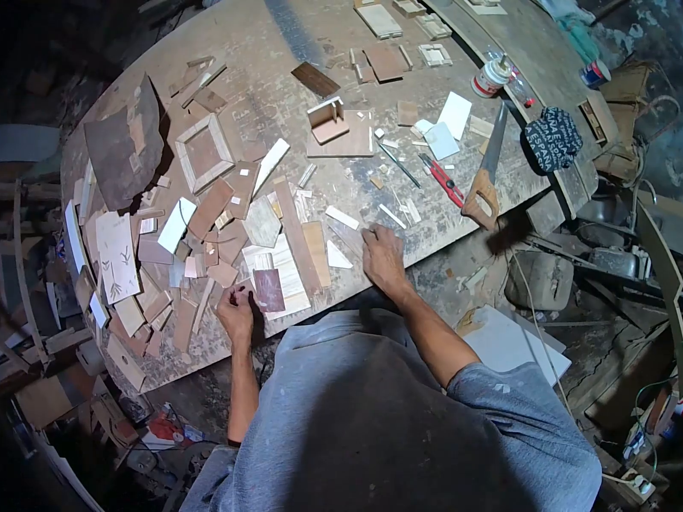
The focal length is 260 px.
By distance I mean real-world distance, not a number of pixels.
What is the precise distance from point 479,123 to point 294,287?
2.209 ft

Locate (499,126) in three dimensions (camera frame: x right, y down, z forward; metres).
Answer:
(0.460, -0.392, 0.606)

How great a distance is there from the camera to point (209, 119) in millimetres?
575

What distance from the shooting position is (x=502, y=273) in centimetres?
137.9

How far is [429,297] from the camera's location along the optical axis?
144.4 centimetres

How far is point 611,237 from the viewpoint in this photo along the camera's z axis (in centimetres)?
86.1

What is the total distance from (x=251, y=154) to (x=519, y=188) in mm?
754

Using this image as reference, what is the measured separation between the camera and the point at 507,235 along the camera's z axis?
54.96 inches

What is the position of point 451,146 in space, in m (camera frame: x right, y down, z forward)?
(0.281, -0.288, 0.600)

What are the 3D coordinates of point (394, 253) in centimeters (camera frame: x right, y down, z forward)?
(11.0, -0.6, 54.0)

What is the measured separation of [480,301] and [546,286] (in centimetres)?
47.4

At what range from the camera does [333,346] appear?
361mm

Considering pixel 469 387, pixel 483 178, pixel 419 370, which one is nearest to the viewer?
pixel 469 387

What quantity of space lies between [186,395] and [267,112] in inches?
90.73

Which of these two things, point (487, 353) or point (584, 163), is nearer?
point (584, 163)

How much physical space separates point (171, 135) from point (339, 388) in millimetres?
802

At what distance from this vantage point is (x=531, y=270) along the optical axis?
3.750 feet

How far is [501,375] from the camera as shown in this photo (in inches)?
12.80

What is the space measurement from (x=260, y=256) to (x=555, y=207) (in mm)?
895

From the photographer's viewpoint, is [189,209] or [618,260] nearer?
[189,209]

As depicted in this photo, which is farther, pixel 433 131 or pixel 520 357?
pixel 520 357

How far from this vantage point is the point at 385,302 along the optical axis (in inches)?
24.00

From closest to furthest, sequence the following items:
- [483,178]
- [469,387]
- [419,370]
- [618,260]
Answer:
[469,387]
[419,370]
[483,178]
[618,260]
